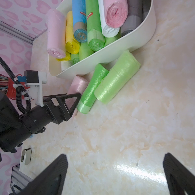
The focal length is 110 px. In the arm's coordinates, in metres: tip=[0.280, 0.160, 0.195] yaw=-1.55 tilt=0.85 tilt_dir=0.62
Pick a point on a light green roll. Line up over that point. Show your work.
Light green roll: pixel (115, 81)
Where the gripper would land: (157, 137)
Gap right in the image ≈ -0.079 m
Gap up in the image ≈ 0.124 m
Image right, in the arm's axes = (cos(yaw), sin(yaw)) = (cos(-1.55), sin(-1.55)) = (0.021, -1.000)
Image up, in the arm's axes = (-sin(yaw), cos(yaw)) = (1.000, 0.021)
Move = gap right × image right + gap up × image up = -0.079 × (0.021, -1.000) + 0.124 × (1.000, 0.021) = (0.122, 0.082) m
Goal = tip + move = (0.280, 0.160) + (0.122, 0.082) = (0.402, 0.242) m
Length of the move = √(0.122² + 0.082²) = 0.147 m
Lined up before the move (within 0.02 m)? 0.147 ≥ 0.02, so no
